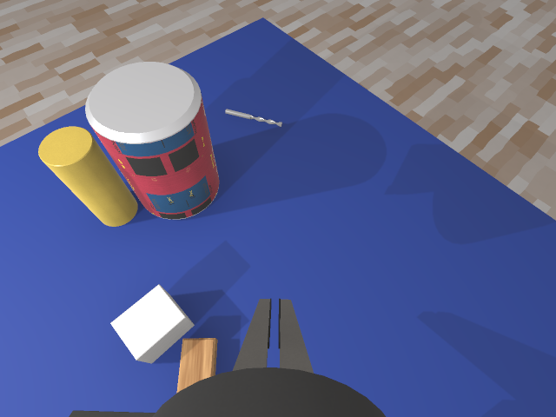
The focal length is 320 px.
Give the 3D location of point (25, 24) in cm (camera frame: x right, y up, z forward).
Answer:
(-111.3, 81.1, 142.6)

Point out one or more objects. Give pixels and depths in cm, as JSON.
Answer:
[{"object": "block", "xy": [196, 360], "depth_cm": 22.2}, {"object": "can", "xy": [156, 136], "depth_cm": 19.7}, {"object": "cylinder", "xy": [89, 175], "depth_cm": 22.2}]

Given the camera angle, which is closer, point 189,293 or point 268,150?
point 189,293

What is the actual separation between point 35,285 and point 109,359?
89 millimetres

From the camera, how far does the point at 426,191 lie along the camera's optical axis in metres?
0.315

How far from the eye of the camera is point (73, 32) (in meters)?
1.413

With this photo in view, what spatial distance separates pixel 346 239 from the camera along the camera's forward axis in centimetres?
28.7

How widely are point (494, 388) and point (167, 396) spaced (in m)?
0.234

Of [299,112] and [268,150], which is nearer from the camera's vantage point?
[268,150]

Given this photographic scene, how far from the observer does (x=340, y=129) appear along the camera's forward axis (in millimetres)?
350

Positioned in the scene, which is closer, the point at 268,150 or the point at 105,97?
the point at 105,97

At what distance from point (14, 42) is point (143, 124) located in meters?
1.690

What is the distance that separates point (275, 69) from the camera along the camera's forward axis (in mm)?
393

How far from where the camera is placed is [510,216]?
12.00 inches

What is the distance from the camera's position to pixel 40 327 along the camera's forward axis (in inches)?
9.51

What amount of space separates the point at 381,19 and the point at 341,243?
164.1 centimetres

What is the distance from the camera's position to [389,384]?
233mm

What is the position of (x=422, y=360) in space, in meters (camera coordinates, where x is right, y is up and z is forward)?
(0.108, -0.113, 0.241)
